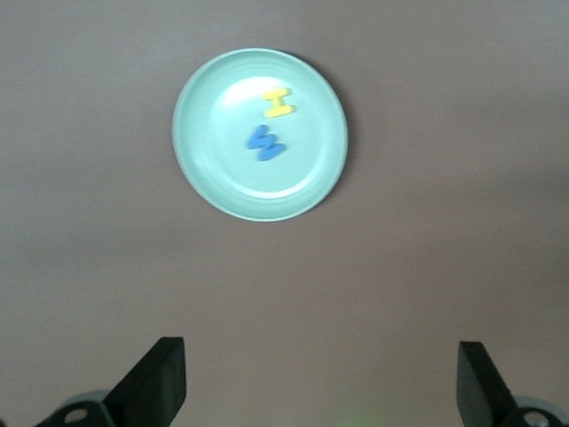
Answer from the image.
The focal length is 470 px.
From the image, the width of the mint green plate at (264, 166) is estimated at 0.202 m.
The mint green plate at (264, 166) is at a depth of 0.557 m.
